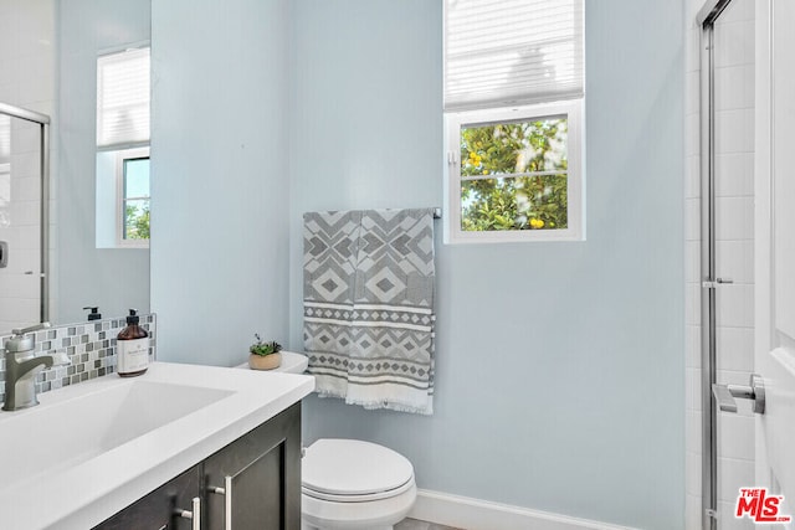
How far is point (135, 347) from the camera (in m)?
1.089
